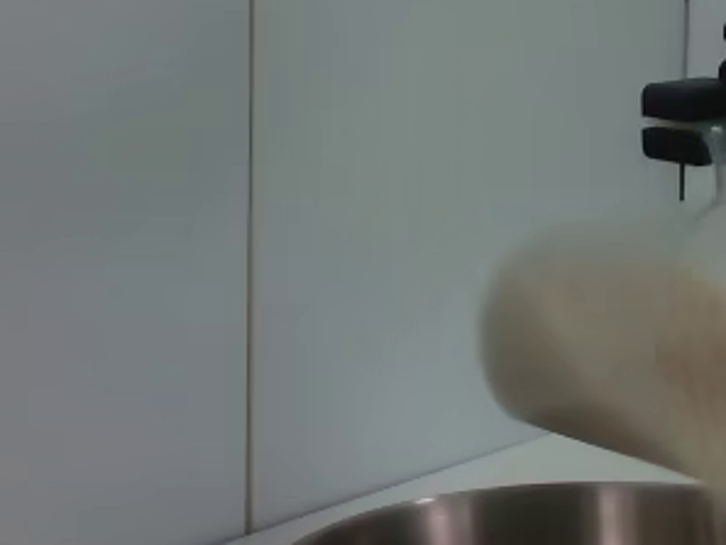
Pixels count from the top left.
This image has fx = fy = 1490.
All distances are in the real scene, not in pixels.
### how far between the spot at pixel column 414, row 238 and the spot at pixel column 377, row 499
About 13.3 cm.

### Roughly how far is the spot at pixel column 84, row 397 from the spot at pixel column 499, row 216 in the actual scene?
About 29.8 cm.

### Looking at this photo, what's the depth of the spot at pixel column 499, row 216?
About 82.3 cm.

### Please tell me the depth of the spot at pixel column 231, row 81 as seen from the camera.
About 65.4 cm.

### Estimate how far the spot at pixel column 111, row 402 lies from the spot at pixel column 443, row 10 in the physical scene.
About 28.1 cm.

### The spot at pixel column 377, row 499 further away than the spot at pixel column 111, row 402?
Yes.

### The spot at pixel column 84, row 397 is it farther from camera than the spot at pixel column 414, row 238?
No.

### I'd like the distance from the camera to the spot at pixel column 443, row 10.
About 76.6 cm.

